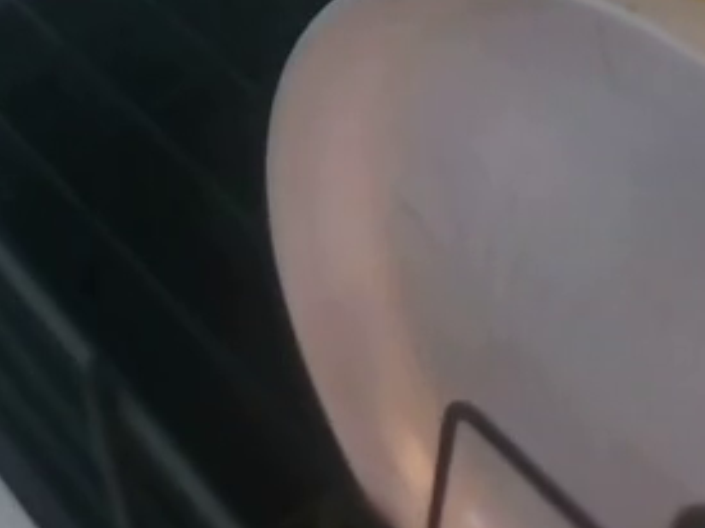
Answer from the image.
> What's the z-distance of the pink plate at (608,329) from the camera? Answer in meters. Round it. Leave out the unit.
0.25
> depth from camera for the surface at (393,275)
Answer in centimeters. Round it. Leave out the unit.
29
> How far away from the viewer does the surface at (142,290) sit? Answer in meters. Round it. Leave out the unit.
0.38
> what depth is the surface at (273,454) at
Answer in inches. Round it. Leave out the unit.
14
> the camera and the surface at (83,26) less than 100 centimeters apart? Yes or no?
Yes
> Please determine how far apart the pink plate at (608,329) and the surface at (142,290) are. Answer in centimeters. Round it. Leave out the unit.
16
